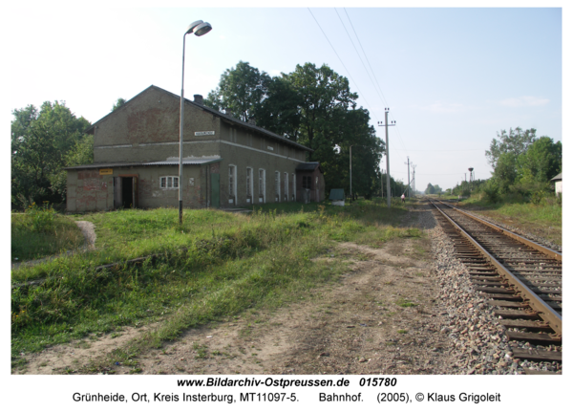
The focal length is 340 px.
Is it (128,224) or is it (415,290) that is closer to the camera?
(415,290)

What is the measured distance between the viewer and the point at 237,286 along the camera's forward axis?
625cm

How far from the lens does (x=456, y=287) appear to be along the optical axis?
20.1 feet

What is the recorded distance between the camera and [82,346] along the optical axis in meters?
4.00

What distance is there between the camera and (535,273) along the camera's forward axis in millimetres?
6844

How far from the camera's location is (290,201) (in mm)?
32969

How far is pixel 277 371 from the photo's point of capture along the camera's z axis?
3410mm

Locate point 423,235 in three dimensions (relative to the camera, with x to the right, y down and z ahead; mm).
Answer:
(5517, 1192, 13672)

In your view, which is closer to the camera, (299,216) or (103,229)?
(103,229)

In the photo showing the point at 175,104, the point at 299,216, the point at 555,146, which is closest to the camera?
the point at 299,216

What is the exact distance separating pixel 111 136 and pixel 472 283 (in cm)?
2447

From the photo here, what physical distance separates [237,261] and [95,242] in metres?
4.23

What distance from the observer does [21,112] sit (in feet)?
151

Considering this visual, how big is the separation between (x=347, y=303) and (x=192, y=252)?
3.99 meters

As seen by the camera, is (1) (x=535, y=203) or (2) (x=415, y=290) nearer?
(2) (x=415, y=290)

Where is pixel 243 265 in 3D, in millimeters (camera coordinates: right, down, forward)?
(-1014, 1381, 7922)

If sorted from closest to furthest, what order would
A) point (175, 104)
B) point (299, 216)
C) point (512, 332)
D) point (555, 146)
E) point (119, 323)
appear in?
point (512, 332), point (119, 323), point (299, 216), point (175, 104), point (555, 146)

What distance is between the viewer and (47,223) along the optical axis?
10023mm

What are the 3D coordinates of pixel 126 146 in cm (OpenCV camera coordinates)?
(-1104, -409, 2344)

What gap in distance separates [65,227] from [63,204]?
25.6m

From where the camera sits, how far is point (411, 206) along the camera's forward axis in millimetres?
40844

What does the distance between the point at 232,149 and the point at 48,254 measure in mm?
15749

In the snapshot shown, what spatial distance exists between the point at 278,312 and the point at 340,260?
157 inches
